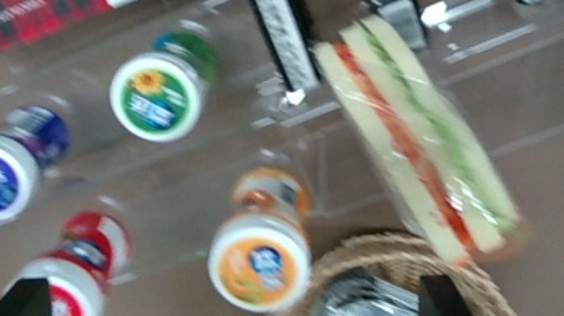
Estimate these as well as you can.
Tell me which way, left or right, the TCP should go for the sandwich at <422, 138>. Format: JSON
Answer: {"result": "right"}
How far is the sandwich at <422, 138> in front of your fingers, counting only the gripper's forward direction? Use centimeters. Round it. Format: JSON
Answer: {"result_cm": 18}
